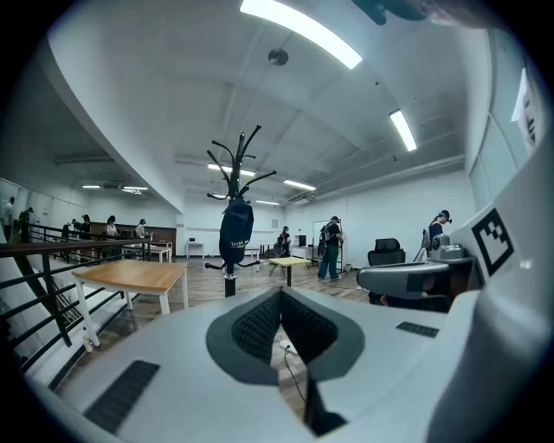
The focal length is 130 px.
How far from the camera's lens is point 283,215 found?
645.4cm

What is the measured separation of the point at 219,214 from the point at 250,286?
4269mm

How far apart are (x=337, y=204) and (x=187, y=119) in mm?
5308

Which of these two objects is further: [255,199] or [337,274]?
[255,199]

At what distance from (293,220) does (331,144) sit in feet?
12.384

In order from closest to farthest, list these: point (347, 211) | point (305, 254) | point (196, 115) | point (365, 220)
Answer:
point (196, 115) → point (365, 220) → point (347, 211) → point (305, 254)

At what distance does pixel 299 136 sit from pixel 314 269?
13.784 ft

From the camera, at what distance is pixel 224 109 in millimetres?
2062

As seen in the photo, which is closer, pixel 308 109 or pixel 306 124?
pixel 308 109

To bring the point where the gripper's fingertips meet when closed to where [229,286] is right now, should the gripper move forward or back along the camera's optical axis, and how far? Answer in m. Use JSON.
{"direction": "forward", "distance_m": 0.440}

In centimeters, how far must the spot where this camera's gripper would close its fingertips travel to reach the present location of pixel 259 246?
609.9

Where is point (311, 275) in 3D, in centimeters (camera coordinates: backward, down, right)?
(-368.7, 160.5, 101.7)

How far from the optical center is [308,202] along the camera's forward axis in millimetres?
5709

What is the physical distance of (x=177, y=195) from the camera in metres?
4.442

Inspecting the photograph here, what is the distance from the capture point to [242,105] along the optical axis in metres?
2.016

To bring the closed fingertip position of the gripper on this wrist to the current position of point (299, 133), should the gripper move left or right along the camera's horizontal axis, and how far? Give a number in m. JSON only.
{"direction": "right", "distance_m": 0.528}

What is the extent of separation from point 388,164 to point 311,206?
3.368 metres

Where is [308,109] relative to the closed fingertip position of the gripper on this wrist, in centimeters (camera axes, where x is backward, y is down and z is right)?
(-199.7, -232.8, 62.2)

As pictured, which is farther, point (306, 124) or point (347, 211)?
point (347, 211)

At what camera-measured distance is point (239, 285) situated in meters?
2.747

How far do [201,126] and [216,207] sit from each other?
3978 mm

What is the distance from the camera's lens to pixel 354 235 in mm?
4009

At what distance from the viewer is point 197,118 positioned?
2146mm

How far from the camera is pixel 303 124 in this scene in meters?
2.529

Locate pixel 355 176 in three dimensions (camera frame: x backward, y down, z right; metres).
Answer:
(-3.926, -1.575, 2.656)

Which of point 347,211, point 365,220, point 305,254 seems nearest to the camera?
point 365,220

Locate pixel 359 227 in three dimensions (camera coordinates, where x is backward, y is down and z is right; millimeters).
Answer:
(-3878, 162, 2707)
